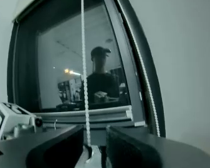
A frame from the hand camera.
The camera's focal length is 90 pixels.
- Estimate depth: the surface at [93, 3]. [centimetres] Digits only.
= 34.7
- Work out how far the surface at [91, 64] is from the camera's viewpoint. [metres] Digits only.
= 0.349
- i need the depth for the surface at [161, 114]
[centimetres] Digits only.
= 23.6
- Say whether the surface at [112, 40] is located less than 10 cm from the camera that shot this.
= no
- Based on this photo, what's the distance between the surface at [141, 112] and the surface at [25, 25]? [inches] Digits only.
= 34.4
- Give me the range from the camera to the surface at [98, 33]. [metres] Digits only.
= 0.342
